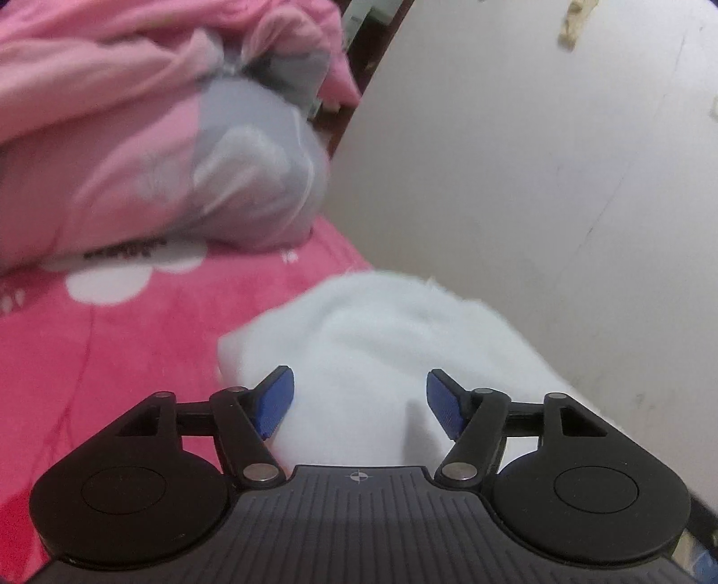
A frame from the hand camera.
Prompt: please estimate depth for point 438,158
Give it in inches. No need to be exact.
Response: Around 49 inches

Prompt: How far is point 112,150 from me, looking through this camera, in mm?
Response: Around 208 millimetres

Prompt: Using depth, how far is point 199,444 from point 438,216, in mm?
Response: Around 1236 millimetres

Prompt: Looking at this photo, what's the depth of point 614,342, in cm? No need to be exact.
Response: Around 84 centimetres

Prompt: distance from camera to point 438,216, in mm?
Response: Around 1283 millimetres

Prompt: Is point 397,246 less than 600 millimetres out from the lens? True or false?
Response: False

